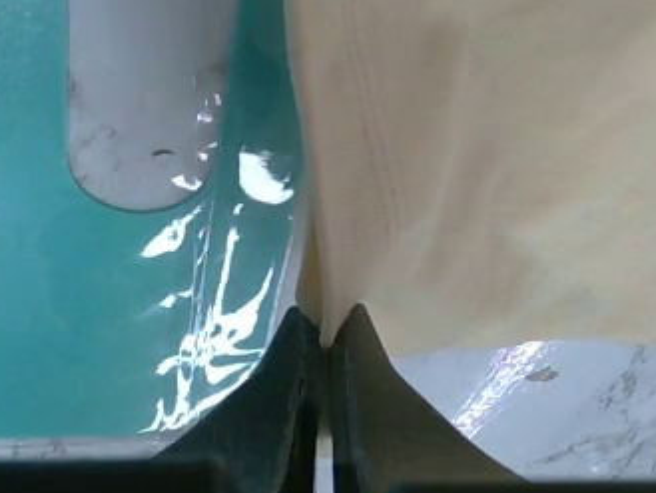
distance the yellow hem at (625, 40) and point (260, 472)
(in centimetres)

13.8 centimetres

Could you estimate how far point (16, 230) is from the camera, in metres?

0.173 metres

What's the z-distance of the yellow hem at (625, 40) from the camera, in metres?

0.170 metres

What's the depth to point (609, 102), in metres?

0.181 metres

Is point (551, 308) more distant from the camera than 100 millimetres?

Yes

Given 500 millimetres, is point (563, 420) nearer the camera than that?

Yes

